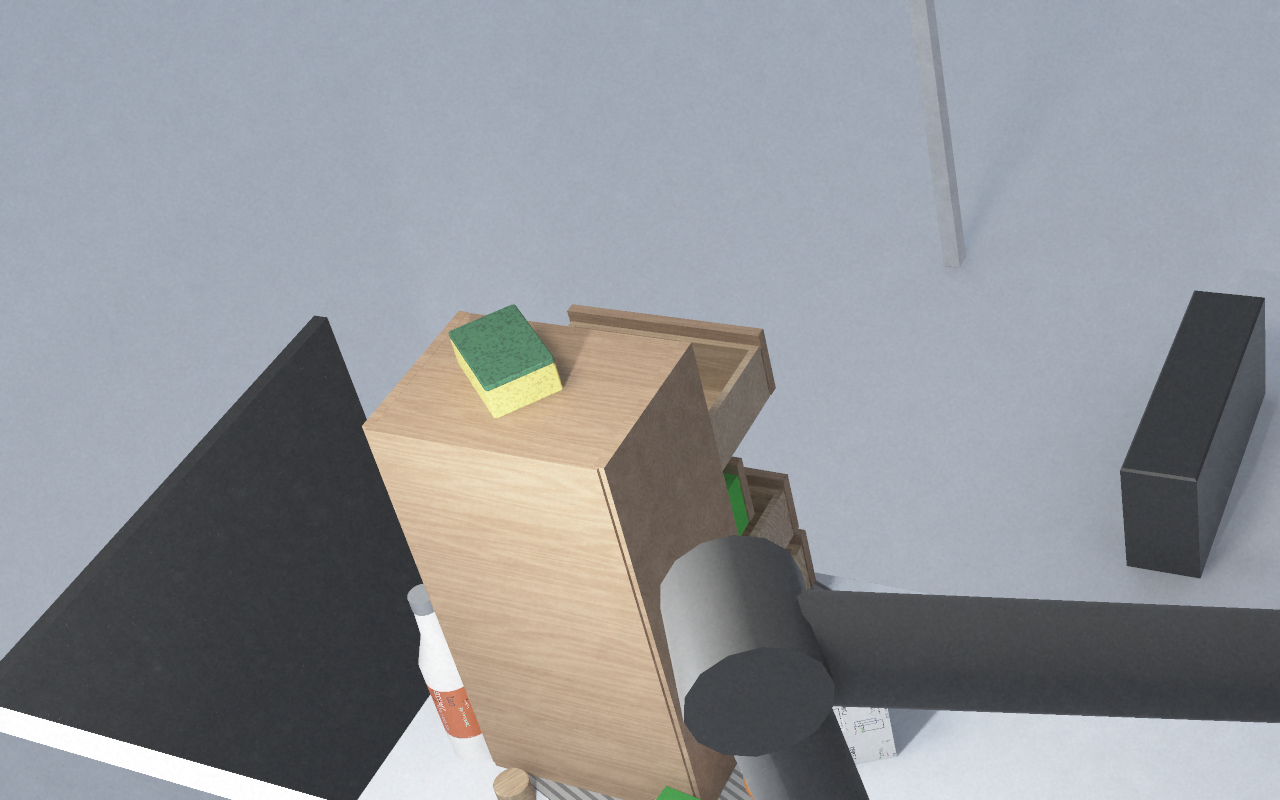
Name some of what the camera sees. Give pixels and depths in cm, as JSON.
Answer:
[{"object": "cylinder", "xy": [513, 785], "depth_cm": 197.6}]

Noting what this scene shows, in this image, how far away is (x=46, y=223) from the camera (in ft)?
16.966

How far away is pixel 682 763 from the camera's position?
1.878 meters

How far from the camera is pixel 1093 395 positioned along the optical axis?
3712mm

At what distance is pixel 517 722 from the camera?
1.971 metres

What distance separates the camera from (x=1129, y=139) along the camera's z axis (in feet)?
14.373

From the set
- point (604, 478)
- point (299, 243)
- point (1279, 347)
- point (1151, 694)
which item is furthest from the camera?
point (299, 243)

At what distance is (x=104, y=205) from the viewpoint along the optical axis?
17.000 ft

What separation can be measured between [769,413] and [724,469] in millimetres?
1957

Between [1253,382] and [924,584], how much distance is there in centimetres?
72.1

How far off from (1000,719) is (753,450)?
73.42 inches

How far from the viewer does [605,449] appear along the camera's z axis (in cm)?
165.8

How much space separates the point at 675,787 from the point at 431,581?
326 mm

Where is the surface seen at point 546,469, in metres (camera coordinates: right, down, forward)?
(-0.083, 0.062, 1.670)

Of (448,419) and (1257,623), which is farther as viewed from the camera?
(448,419)

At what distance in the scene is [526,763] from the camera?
79.39 inches

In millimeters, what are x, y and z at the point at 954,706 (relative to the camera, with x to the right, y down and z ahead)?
(222, 216, 1329)
